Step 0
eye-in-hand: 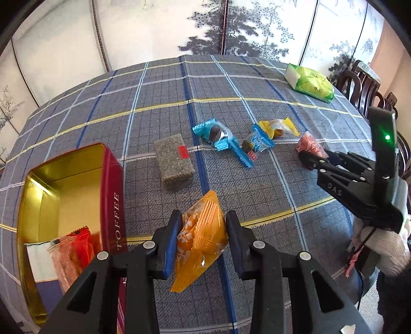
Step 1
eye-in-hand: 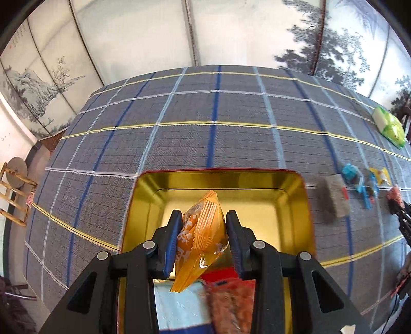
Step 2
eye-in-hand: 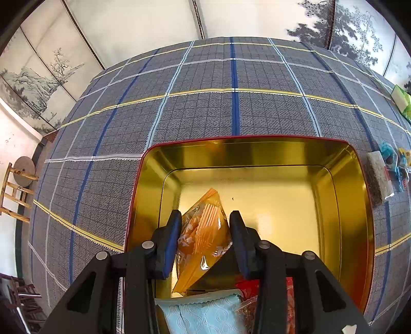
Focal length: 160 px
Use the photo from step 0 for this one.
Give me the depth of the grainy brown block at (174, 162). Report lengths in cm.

Estimated at 16.8 centimetres.

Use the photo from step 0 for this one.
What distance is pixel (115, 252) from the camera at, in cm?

It's 11.3 centimetres away.

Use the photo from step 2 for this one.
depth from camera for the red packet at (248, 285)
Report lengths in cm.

Approximately 8.9 centimetres.

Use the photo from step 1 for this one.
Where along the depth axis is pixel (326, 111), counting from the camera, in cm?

Close to 25.9 centimetres.

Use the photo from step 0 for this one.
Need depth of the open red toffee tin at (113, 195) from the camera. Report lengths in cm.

14.3 centimetres, roughly.

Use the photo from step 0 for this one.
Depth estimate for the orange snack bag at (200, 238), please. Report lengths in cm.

About 9.5 centimetres.

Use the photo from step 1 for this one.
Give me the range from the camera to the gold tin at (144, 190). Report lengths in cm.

Approximately 16.8 centimetres.

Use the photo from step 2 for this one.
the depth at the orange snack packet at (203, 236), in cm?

The camera is 9.5 centimetres from the orange snack packet at (203, 236).

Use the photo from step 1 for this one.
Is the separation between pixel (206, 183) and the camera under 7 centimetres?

No.

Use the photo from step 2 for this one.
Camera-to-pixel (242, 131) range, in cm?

Around 16.5 centimetres.

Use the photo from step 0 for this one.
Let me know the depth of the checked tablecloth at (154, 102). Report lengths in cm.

Approximately 26.3 centimetres.

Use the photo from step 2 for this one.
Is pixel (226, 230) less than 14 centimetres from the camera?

Yes.

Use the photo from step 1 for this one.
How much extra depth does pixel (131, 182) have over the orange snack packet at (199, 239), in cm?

12.1 centimetres more distance.

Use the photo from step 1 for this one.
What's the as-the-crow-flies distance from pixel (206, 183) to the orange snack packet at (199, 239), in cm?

9.1 centimetres

